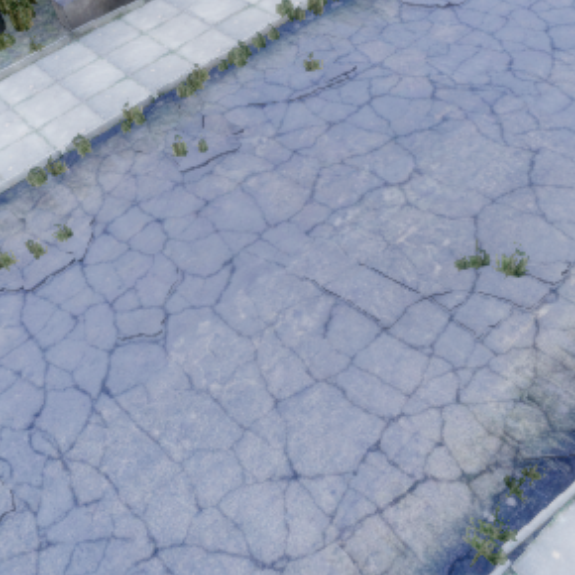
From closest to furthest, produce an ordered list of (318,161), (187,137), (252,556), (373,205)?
(252,556) < (373,205) < (318,161) < (187,137)

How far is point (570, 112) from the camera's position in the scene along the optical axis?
31.6 ft

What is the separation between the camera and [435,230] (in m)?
8.56

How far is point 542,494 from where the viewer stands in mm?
6266

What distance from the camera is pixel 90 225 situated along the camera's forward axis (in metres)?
9.55

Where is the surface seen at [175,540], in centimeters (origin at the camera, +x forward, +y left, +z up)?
(650, 115, -260)

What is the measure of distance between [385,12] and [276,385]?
805cm

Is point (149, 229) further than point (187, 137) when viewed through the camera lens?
No

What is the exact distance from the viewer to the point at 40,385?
7.91 metres

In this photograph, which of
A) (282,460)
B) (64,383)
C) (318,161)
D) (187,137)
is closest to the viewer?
(282,460)

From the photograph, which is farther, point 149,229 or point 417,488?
point 149,229

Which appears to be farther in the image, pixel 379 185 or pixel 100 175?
pixel 100 175

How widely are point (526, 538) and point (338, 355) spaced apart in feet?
9.15

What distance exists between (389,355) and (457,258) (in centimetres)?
171

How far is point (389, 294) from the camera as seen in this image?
7.98 metres

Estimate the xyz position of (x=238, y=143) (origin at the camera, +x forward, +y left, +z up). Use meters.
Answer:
(10.21, 0.77, 2.30)

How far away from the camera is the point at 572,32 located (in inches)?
427

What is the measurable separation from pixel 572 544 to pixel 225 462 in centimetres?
356

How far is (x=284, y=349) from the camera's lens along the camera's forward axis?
7.73m

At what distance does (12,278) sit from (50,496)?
136 inches

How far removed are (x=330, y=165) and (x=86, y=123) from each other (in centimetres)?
453

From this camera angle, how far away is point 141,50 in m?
12.4

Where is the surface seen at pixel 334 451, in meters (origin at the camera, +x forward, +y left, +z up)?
(6.85, -0.51, -1.78)
